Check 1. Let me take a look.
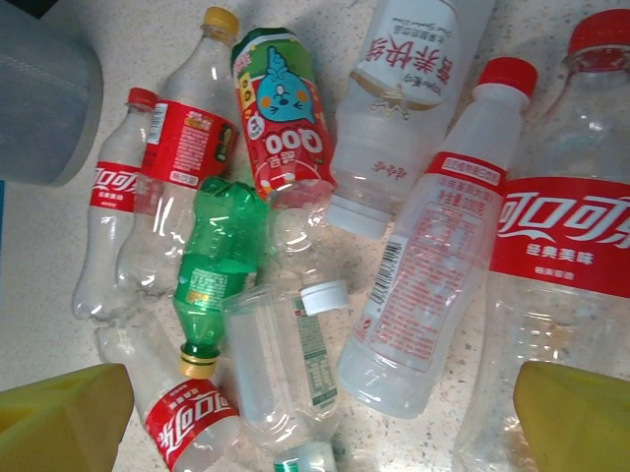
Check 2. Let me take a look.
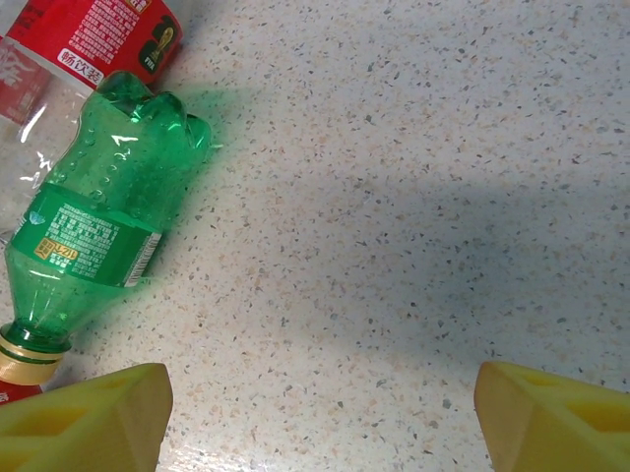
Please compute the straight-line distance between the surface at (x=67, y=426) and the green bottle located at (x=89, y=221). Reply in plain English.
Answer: A string stretched from the surface at (x=67, y=426) to the green bottle located at (x=89, y=221) would measure 12.8 centimeters.
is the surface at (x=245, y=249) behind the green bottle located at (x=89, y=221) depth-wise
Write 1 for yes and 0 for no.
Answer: 1
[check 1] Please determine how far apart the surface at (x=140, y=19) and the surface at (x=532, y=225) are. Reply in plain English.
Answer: Taking depth into account, the surface at (x=140, y=19) and the surface at (x=532, y=225) are 51.8 centimeters apart.
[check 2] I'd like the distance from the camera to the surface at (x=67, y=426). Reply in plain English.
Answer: From the look of it, the surface at (x=67, y=426) is 6.9 centimeters from the camera.
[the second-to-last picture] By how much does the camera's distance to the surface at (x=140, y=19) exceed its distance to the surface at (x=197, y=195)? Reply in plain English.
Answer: Subtracting the depth of the surface at (x=197, y=195) from that of the surface at (x=140, y=19) gives 18.4 centimeters.
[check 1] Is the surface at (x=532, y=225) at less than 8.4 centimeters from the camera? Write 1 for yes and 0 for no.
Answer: 0
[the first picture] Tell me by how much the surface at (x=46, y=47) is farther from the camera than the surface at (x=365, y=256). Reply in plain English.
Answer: Seen from the camera, the surface at (x=46, y=47) lies further off than the surface at (x=365, y=256) by about 18.4 centimeters.
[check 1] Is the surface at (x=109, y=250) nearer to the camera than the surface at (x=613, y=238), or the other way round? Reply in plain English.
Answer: Looking at the surface at (x=613, y=238) and the surface at (x=109, y=250), what sits nearer the lens is the surface at (x=613, y=238).
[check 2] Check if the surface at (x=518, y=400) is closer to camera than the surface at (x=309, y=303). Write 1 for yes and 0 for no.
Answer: 1
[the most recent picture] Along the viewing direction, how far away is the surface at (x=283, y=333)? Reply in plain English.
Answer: The image puts the surface at (x=283, y=333) at a depth of 19.2 centimeters.
